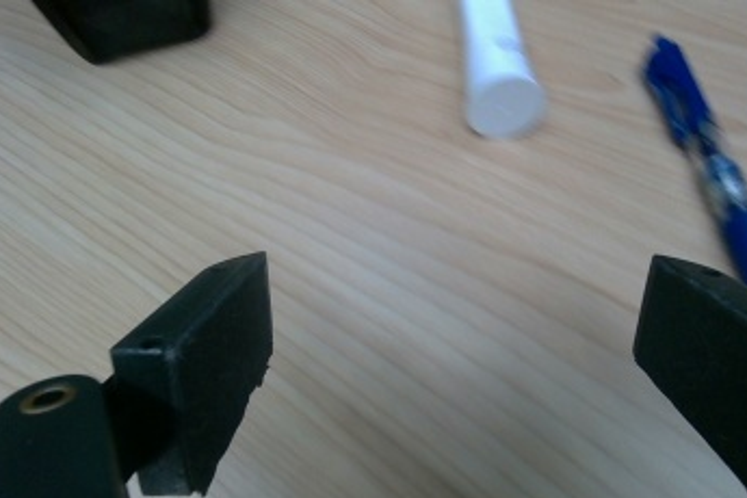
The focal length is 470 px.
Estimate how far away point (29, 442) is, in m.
0.05
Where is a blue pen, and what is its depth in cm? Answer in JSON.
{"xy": [719, 178], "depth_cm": 15.1}
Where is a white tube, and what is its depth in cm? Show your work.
Position in the image: (501, 66)
Edges: (463, 70), (528, 66)
Size in the image = √((528 - 463)² + (70 - 66)²) = 65 px
Physical size ≈ 2.3 cm
Depth = focal length × physical size / size in the image = 470 × 2.3 / 65 = 16.6 cm
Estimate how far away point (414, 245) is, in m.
0.15
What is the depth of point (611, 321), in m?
0.14
